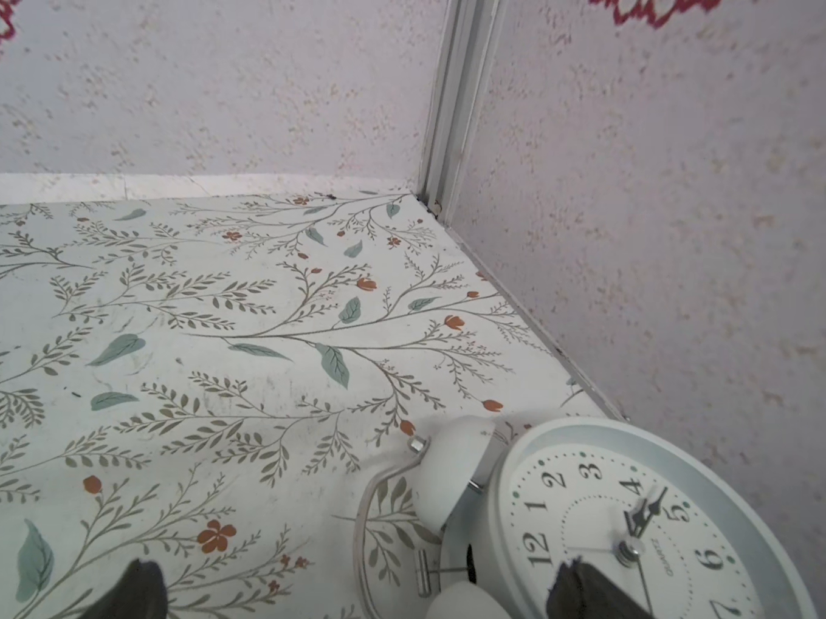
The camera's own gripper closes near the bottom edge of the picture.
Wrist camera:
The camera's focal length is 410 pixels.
How far must you still advance to be level with the white clock? Give it in cm. Format: JSON
Answer:
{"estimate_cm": 5.7}
The white clock, relative to the gripper: left side or right side? Format: JSON
Answer:
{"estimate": "right"}
